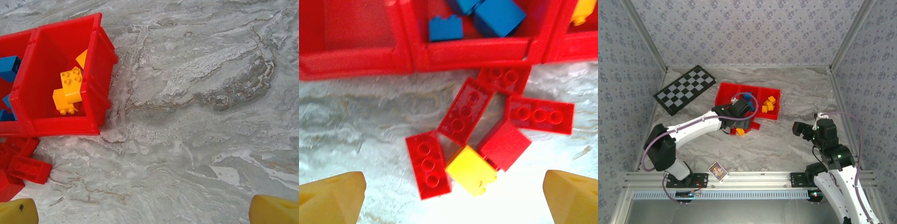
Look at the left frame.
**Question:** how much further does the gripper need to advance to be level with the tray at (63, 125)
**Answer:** Approximately 212 millimeters

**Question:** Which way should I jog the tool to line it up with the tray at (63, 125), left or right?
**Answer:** Left

